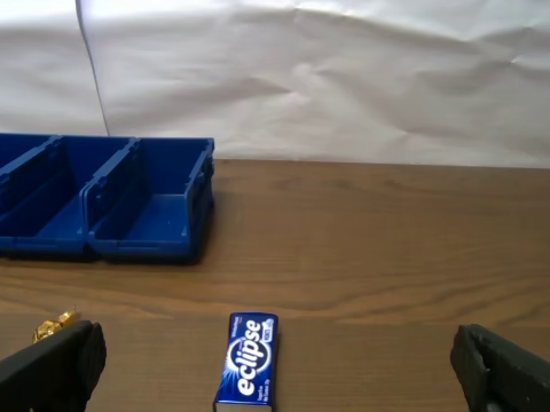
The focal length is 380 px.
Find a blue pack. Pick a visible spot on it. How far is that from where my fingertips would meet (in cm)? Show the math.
Where the fingertips would meet: at (283, 324), depth ≈ 9.9 cm
Blue pack: at (246, 382), depth ≈ 24.0 cm
Forward = object depth - fingertip depth = 24.0 - 9.9 = 14.1 cm
Right of the fingertips ≈ -2.3 cm
Down from the fingertips ≈ 8.1 cm
Straight-line distance = sqrt(forward^2 + right^2 + down^2) = sqrt(14.1^2 + (-2.3)^2 + 8.1^2) = 16.4 cm
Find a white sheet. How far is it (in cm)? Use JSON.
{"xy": [5, 70], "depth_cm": 54.3}
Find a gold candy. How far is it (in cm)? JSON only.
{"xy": [67, 316], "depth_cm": 30.4}
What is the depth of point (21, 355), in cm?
7.2
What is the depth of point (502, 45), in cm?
51.6
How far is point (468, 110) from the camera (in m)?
0.565
